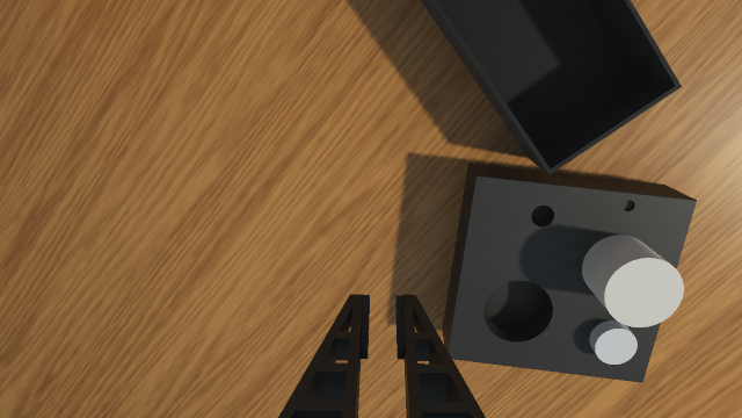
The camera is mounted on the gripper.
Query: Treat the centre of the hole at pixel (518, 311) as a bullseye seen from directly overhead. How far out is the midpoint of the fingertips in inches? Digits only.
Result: 6
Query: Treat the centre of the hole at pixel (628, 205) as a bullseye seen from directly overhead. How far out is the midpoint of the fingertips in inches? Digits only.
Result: 7
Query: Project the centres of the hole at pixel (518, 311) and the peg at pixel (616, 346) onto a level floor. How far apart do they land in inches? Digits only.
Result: 3
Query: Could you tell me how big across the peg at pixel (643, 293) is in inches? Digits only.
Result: 2
